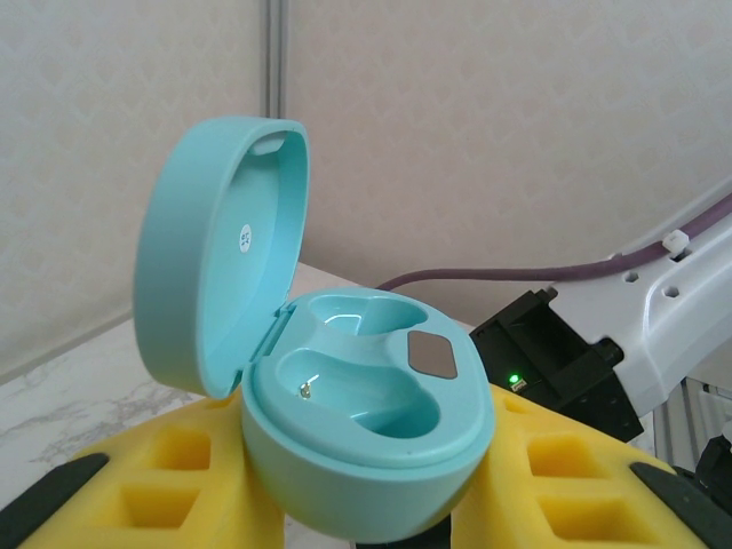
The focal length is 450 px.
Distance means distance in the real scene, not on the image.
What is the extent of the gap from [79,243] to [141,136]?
6.58 inches

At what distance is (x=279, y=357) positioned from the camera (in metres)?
0.07

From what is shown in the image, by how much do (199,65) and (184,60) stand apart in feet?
0.09

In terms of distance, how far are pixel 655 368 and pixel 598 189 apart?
51.5 cm

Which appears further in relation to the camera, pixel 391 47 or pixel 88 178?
pixel 391 47

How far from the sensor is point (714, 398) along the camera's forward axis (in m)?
0.64

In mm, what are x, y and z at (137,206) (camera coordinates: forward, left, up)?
(650, 332, 99)

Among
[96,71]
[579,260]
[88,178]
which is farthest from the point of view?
[579,260]

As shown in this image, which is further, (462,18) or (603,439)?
(462,18)

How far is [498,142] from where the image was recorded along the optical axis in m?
0.68

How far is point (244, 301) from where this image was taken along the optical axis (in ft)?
0.29

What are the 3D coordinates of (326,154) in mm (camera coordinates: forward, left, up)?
(831, 70, 221)

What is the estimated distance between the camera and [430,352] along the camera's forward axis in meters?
0.08

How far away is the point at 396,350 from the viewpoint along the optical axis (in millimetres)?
77

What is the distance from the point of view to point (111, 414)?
0.50 metres

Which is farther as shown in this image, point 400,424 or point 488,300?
point 488,300

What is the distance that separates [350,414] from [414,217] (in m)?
0.74

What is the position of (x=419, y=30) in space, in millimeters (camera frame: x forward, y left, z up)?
(669, -84, 368)

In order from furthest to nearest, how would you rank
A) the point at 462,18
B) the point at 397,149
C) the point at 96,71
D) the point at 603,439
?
the point at 397,149 > the point at 462,18 > the point at 96,71 > the point at 603,439

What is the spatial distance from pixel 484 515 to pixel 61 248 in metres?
0.65

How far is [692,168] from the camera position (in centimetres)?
57.5

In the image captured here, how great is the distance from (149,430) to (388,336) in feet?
0.14

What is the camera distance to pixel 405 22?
2.207 ft
